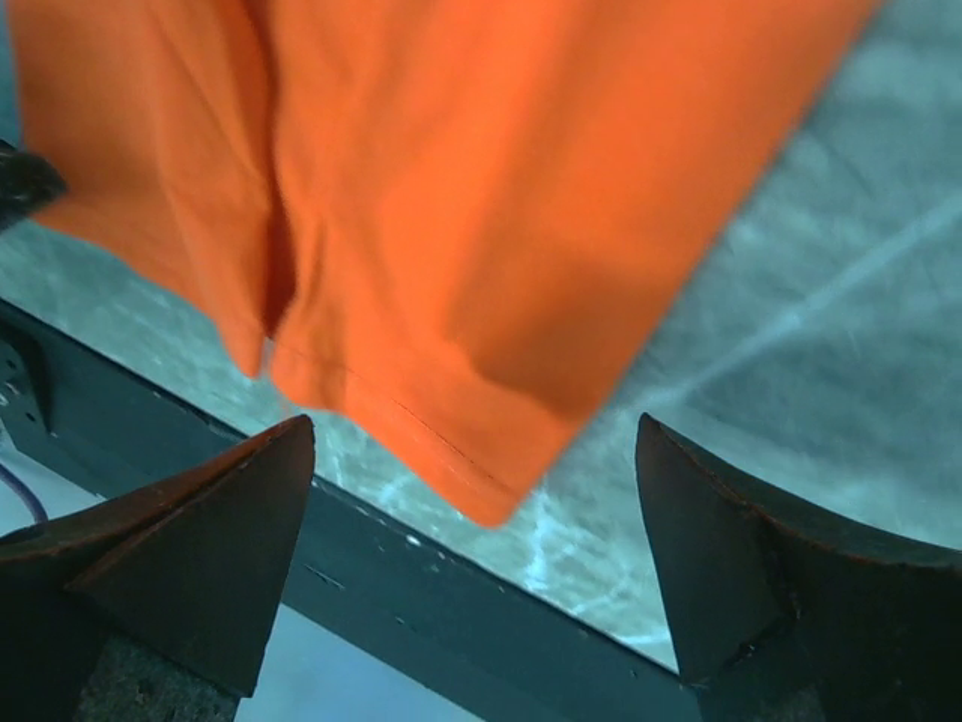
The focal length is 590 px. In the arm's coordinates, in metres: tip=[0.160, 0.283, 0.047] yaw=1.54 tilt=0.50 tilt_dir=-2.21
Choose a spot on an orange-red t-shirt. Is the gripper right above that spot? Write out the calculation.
Orange-red t-shirt: pixel (459, 202)
Spot straight below the gripper: (515, 371)
Error right in the picture ≈ -0.016 m
Error up in the picture ≈ 0.048 m
Picture right, in the arm's axes = (cos(yaw), sin(yaw)) = (cos(1.54), sin(1.54)) = (0.031, 1.000)
Picture up, in the arm's axes = (-sin(yaw), cos(yaw)) = (-1.000, 0.031)
Move = error right × picture right + error up × picture up = -0.016 × (0.031, 1.000) + 0.048 × (-1.000, 0.031) = (-0.048, -0.015) m
Goal = tip + move = (0.160, 0.283) + (-0.048, -0.015) = (0.112, 0.268) m
Distance to move = √((-0.048)² + (-0.015)²) = 0.050 m
Lined up (within 0.02 m)? 0.050 ≥ 0.02, so no
